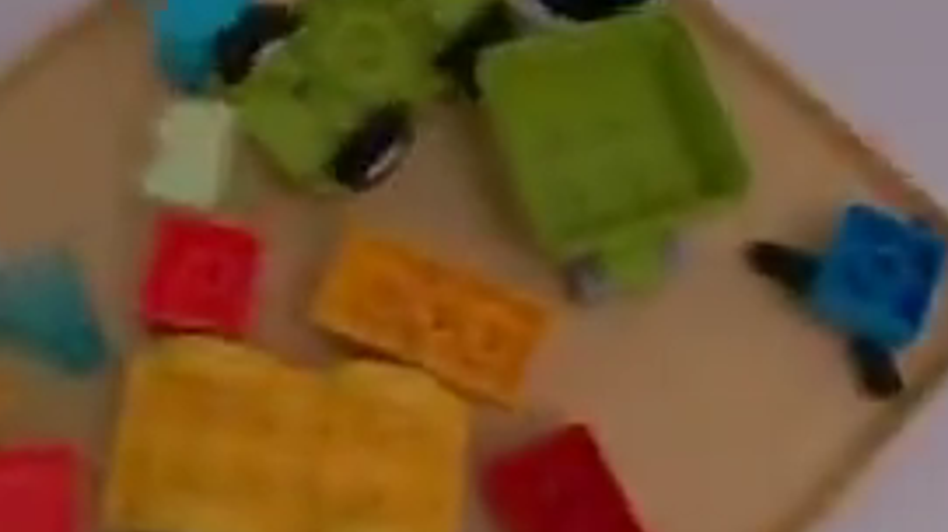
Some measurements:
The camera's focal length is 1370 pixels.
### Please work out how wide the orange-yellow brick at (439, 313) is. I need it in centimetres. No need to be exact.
3 centimetres

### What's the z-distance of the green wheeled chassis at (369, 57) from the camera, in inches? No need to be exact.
16 inches

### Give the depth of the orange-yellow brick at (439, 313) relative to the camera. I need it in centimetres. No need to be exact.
39 centimetres

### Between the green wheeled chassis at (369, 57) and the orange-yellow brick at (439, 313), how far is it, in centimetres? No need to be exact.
8 centimetres

